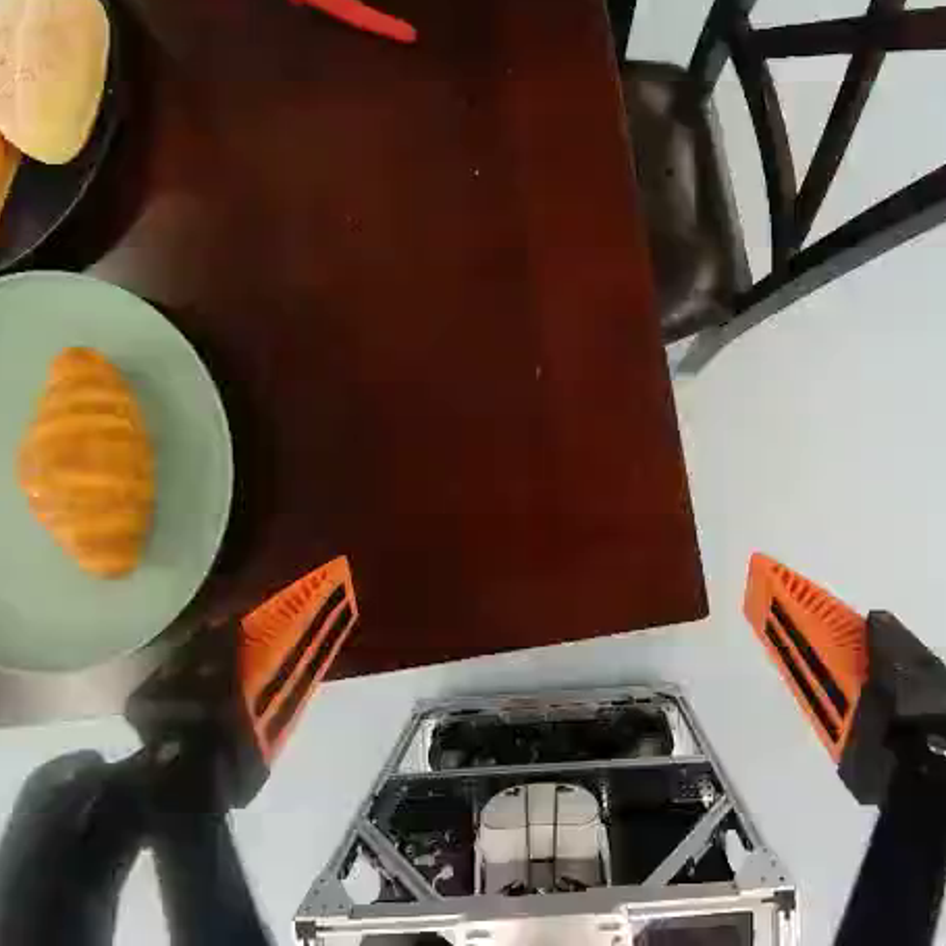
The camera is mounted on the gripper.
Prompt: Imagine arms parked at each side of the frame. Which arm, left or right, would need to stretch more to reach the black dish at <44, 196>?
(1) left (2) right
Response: 2

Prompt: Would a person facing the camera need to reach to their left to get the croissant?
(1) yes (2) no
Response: 2

